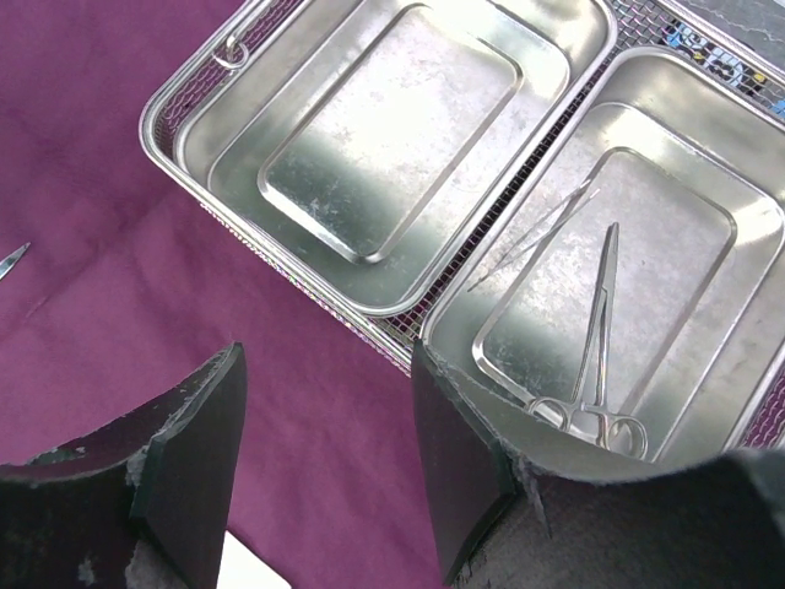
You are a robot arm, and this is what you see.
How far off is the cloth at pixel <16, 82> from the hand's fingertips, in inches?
12.8 in away.
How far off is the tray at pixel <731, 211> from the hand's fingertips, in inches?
12.3 in away.
